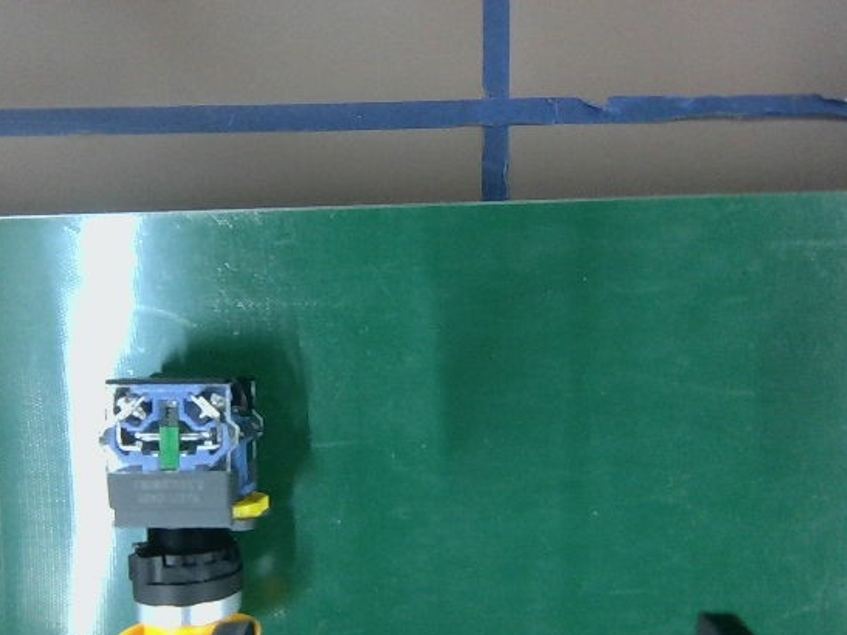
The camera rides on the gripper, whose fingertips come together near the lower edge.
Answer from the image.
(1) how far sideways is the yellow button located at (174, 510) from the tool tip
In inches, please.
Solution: 3.1 in left to line up with the yellow button located at (174, 510).
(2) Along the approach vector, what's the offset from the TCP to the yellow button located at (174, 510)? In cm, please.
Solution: 3.8 cm more.
